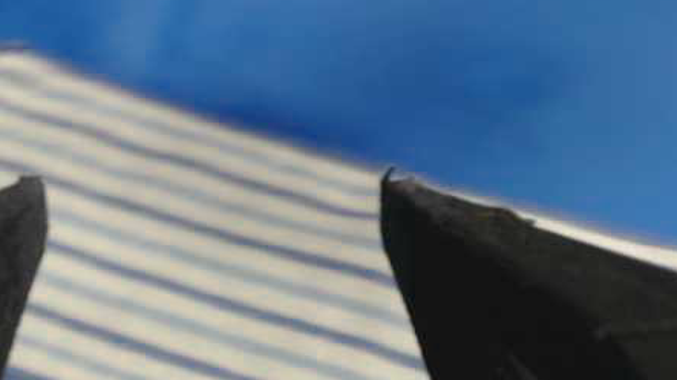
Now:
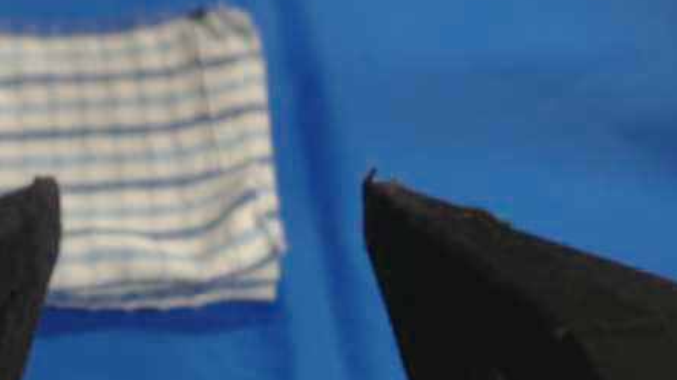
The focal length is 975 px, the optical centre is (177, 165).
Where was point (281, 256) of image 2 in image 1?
out of view
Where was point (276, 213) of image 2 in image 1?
out of view
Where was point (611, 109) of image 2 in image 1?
out of view
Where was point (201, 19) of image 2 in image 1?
out of view
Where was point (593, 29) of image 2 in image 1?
out of view
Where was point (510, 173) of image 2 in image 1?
out of view
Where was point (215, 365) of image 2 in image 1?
out of view
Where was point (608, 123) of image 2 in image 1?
out of view
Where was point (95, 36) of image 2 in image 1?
[590, 227]
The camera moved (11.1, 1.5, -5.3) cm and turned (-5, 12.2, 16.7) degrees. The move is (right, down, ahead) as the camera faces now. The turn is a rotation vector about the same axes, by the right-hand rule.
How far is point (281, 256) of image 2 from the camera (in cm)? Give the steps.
Same point in image 1: out of view, so can't triangulate
Depth by eye ~ 40.2 cm
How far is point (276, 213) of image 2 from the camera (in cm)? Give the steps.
Same point in image 1: out of view, so can't triangulate
Depth by eye ~ 39.8 cm
